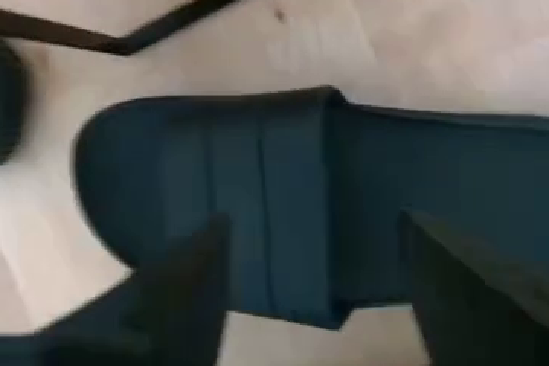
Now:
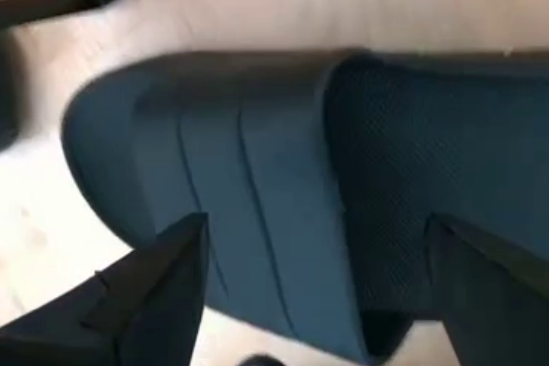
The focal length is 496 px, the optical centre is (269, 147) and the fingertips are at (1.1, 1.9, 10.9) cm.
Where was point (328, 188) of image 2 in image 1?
[326, 191]
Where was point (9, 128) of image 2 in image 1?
[7, 146]
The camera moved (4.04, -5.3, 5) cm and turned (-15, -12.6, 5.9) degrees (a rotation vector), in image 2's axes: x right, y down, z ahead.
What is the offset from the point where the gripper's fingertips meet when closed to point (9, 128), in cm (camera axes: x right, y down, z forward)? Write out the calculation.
Match in image 1: (7, 146)
Lens distortion: small
Corrected for the turn = (7, 146) rotated by (15, 12.6, -5.9) degrees = (124, 39)
Parallax in x = 124 - 9 = 115 px
Pixels from centre = 124 - 269 = -145 px
Depth = (focal length * move right - pixels from centre * move ahead) / parallax = (496 * 4.04 - (-145) * 5) / 115 = (2003.84 - (-725)) / 115 = 2728.84 / 115 = 23.7 cm
Right of the camera = (x - centre x) * depth / focal length = (9 - 269) * 23.7 / 496 = -12.4 cm
Down from the camera = (y - centre y) * depth / focal length = (128 - 147) * 23.7 / 496 = -0.9 cm
Offset = (right, down, depth) - fingertips = (-12.4, -0.9, 23.7) - (1.1, 1.9, 10.9) = (-13.5, -2.8, 12.8) cm
Is that point where the fingertips would close? no
